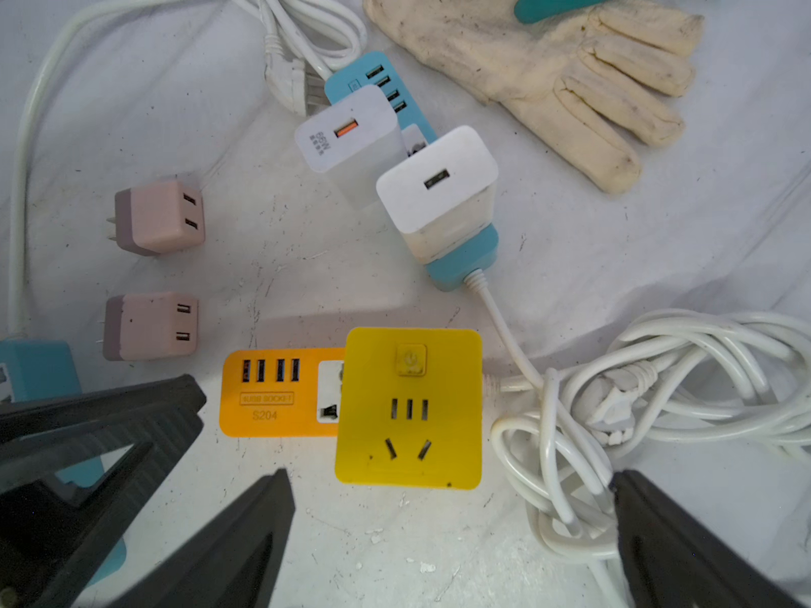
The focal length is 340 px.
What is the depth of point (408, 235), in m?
0.159
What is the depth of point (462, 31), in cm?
25.4
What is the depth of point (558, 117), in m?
0.241
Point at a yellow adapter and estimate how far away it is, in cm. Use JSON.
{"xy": [410, 425], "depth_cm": 13.9}
